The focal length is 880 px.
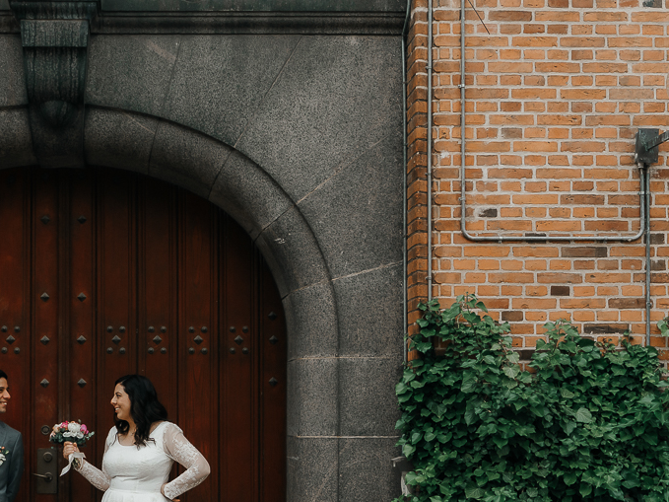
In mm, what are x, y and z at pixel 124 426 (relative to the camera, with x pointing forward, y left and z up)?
(4726, 1153, -962)

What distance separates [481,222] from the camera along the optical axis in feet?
16.1

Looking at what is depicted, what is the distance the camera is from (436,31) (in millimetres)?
4986

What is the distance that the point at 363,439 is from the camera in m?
4.88

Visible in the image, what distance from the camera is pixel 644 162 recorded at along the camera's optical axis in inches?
195

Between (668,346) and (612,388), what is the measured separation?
47cm

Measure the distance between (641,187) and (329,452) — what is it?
2268 millimetres

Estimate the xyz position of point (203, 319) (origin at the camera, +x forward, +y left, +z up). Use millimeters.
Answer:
(5336, 803, -416)

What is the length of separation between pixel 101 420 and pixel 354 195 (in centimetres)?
203

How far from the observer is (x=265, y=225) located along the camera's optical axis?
5.03 m

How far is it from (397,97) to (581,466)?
2.28m

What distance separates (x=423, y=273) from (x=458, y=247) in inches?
9.5

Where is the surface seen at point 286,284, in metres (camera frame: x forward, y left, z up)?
(5.13, 0.28, -0.20)

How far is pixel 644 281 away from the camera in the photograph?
16.2ft

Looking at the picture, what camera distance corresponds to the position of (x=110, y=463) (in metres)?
4.65

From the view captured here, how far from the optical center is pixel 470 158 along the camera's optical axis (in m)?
4.95

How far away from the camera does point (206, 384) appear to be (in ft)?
17.3

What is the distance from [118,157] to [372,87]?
1528mm
